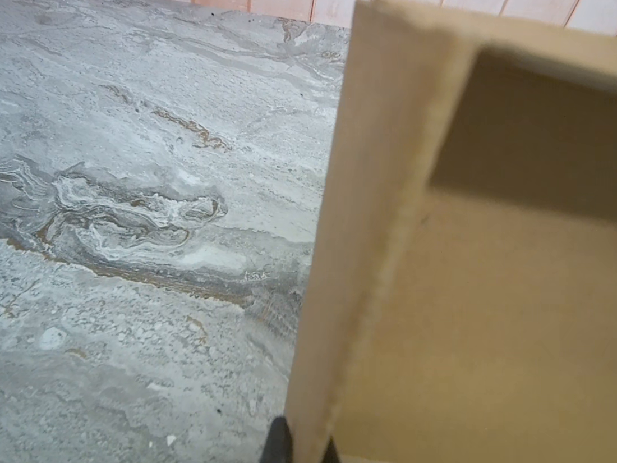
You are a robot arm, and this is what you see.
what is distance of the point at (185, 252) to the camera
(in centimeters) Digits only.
20.5

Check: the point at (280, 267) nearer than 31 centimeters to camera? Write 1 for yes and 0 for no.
1

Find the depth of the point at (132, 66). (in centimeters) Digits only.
31.2

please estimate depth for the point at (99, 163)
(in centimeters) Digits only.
23.7

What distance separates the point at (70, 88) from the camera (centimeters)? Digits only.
28.2

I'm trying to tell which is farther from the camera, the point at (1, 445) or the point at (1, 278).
point at (1, 278)

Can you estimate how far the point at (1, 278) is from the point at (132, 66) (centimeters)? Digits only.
20.1

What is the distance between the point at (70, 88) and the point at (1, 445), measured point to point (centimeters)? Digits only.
23.8

